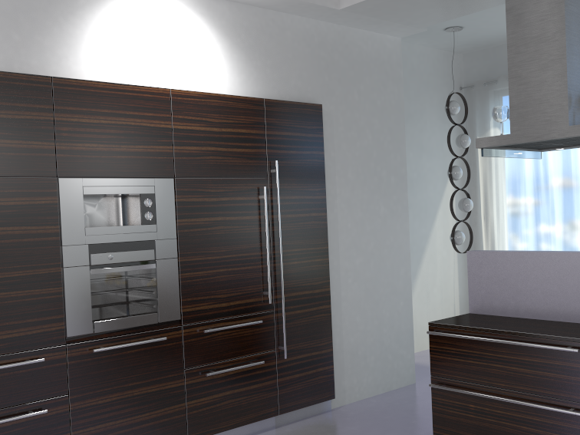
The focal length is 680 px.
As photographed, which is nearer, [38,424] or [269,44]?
[38,424]

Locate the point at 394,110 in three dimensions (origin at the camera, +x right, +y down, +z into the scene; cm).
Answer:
(96, -97, 619)

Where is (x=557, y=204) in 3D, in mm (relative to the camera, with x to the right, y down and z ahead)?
(2933, -143, 7383)

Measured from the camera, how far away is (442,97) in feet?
26.5

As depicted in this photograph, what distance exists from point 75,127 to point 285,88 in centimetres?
178

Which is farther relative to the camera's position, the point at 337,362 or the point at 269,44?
the point at 337,362

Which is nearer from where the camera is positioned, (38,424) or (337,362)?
(38,424)

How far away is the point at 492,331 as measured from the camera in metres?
4.15

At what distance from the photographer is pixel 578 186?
7234mm

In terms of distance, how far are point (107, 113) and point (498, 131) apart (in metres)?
5.12

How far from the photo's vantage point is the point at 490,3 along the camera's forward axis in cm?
532

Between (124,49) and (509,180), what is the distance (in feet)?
16.3

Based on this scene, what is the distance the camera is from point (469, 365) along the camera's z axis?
14.1 feet

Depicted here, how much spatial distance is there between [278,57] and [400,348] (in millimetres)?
2801

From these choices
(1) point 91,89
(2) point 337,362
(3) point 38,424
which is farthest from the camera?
(2) point 337,362

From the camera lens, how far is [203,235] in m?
4.75

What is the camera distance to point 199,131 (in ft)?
15.6

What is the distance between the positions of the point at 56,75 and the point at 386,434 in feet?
10.8

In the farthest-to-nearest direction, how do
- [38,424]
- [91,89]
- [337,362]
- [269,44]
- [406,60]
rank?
[406,60], [337,362], [269,44], [91,89], [38,424]

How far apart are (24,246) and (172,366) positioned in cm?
126

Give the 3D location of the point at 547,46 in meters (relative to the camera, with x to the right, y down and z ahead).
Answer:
(1.67, -1.11, 4.39)

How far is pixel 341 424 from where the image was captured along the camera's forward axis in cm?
515

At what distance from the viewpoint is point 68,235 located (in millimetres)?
4130
